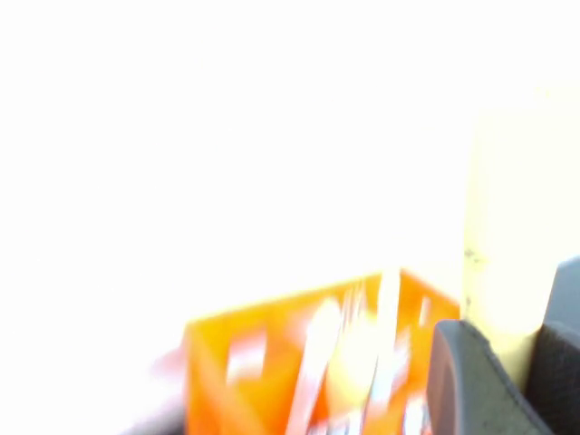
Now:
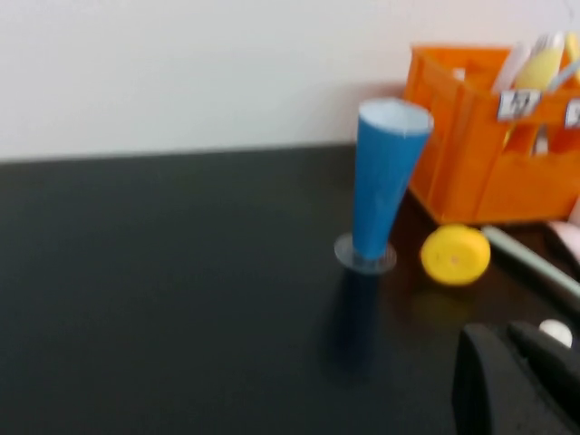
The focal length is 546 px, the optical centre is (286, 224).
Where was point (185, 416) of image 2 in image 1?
out of view
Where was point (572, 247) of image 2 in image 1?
out of view
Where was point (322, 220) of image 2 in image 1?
out of view
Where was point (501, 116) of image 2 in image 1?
out of view
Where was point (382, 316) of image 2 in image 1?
out of view
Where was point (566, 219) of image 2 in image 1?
out of view
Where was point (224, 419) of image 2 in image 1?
out of view
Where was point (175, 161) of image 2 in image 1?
out of view
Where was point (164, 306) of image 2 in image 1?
out of view
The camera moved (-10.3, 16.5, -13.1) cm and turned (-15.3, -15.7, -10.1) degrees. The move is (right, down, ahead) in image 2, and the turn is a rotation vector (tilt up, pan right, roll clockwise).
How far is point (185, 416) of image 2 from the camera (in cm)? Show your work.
Same point in image 1: out of view, so can't triangulate
Depth ≈ 29.3 cm
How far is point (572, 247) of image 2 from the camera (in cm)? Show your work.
Same point in image 1: out of view, so can't triangulate
Depth ≈ 47.9 cm
